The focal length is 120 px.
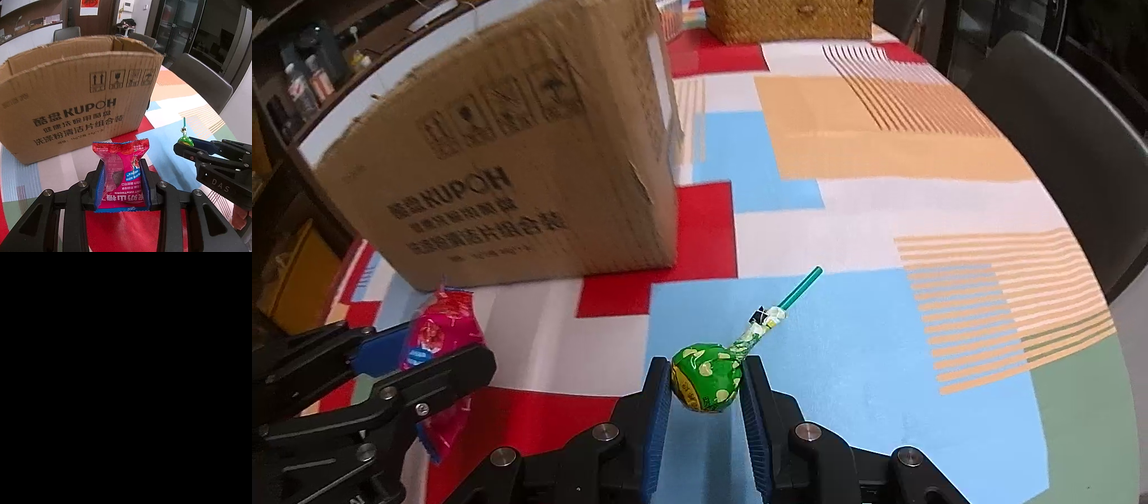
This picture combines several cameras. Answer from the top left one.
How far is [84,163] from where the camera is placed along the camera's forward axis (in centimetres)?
17.7

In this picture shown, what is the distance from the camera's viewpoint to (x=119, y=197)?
8.5cm

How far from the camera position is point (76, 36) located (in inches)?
45.03

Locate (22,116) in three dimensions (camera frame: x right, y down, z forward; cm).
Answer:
(-10.7, -1.2, 8.9)

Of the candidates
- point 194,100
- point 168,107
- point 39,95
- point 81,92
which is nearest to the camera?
point 39,95

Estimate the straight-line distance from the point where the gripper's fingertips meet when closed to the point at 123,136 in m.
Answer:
0.097

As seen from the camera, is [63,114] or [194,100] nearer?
[63,114]

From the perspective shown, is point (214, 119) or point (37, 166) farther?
point (214, 119)

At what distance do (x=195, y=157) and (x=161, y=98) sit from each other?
23.8cm

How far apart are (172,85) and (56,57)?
1.245 ft

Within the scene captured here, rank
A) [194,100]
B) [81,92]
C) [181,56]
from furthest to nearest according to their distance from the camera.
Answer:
[181,56] > [194,100] > [81,92]

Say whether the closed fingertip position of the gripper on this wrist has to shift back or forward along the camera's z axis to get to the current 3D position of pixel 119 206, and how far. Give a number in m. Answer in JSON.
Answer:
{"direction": "back", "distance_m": 0.047}

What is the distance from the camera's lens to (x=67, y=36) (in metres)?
1.065

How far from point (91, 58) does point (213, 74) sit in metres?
0.614

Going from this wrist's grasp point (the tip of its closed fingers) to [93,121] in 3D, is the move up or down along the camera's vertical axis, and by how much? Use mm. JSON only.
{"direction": "up", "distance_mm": 48}

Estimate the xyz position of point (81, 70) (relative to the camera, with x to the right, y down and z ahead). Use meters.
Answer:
(-0.039, -0.050, 0.093)

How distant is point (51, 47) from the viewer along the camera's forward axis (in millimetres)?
150

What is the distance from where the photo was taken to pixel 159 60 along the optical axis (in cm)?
12.3

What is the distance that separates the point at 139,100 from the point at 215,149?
0.134 metres

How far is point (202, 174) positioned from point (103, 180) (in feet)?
0.299

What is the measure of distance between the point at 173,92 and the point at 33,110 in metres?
0.382

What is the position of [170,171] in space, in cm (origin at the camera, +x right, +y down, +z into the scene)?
(8.0, 8.0, 19.0)

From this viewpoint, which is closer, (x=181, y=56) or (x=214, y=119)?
(x=214, y=119)

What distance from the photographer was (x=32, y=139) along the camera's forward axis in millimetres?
118

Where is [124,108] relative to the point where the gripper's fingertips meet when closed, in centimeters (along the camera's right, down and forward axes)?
(0.2, -6.6, 3.4)

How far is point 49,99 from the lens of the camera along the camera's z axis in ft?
0.317

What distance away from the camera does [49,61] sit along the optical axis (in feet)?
0.551
